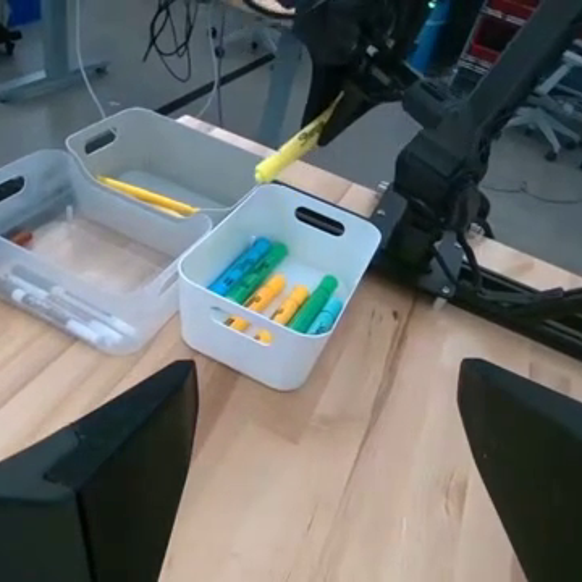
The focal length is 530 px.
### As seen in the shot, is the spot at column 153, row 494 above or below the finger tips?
below

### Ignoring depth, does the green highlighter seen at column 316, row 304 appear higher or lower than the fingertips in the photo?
higher

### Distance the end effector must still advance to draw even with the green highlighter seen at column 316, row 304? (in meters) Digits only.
0.392

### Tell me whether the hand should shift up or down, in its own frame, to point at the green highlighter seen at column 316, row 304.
down

